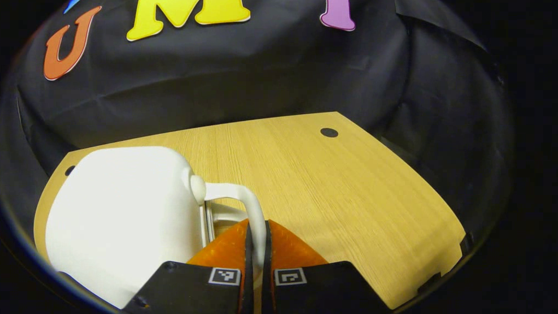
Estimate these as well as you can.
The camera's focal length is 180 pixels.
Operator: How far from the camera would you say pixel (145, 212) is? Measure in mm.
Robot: ~107 millimetres.
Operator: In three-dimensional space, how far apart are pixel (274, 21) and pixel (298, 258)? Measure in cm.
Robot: ~52.9 centimetres.
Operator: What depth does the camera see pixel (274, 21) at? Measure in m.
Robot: ~0.323 metres.
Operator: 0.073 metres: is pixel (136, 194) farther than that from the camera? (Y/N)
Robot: Y.
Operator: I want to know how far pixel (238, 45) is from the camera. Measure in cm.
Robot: ~34.5 centimetres.
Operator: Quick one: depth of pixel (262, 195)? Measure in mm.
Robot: ~306 millimetres.
